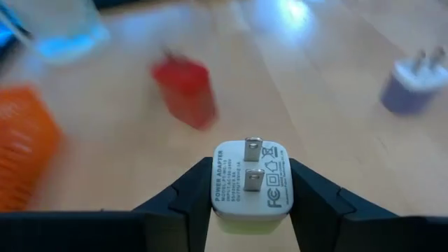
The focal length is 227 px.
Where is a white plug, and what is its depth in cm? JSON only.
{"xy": [250, 183], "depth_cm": 8.6}
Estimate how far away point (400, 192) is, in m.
0.15
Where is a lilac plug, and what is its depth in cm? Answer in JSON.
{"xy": [410, 88], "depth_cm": 16.7}
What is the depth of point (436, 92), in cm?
16.8
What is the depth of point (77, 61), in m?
0.33
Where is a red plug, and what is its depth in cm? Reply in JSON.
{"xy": [186, 94], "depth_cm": 17.3}
